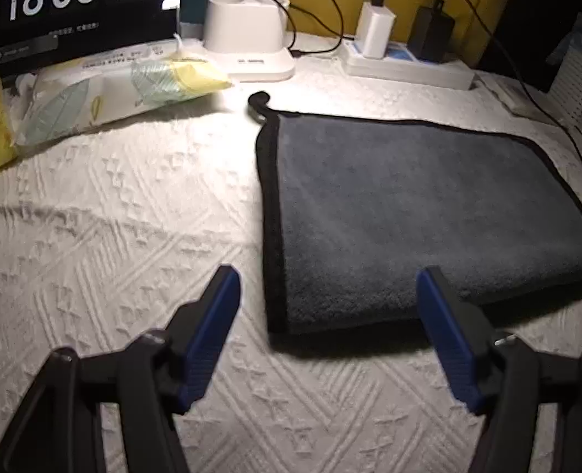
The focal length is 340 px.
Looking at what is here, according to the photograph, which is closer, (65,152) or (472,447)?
(472,447)

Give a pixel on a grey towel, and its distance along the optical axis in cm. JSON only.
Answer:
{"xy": [416, 212], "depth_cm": 21.9}

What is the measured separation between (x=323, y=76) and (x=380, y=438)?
1.112 feet

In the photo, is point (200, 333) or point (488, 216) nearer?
point (200, 333)

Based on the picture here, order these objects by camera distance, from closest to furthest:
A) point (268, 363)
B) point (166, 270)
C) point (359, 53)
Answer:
point (268, 363) < point (166, 270) < point (359, 53)

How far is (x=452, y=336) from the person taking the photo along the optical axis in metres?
0.08

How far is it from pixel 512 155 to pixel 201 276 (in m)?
0.31

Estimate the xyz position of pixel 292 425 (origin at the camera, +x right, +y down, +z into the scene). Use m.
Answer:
(-0.002, 0.091, 0.143)

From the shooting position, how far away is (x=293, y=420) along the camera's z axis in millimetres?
145

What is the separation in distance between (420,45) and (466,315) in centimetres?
38.4

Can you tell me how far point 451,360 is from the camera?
80 millimetres

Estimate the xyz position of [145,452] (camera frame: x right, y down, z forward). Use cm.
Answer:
(-2.7, 4.1, 4.9)

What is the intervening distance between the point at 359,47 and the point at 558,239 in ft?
0.97

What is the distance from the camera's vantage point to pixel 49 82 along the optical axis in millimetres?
213

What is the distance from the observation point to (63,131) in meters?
0.21

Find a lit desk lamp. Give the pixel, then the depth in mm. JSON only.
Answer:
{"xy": [248, 36], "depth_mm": 311}

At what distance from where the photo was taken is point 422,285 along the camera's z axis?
0.355 ft

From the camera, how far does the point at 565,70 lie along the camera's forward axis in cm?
37.4

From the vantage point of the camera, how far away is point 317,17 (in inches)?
14.62
